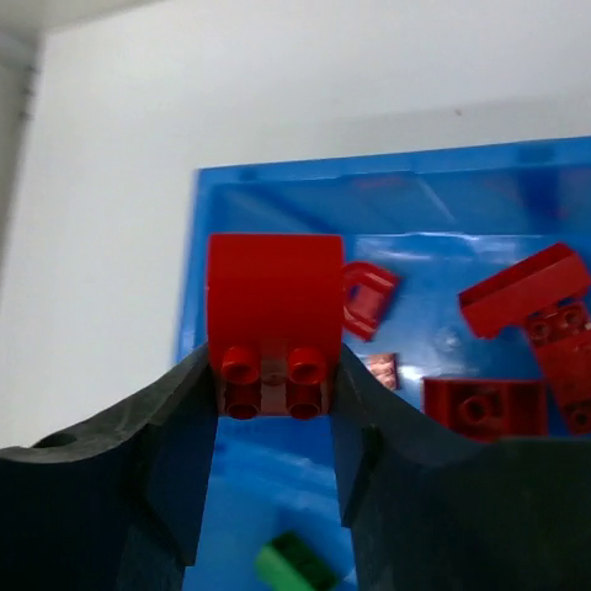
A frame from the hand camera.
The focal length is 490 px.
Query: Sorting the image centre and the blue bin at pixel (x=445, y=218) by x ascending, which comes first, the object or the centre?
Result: the centre
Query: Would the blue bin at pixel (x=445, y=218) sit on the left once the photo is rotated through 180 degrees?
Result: yes
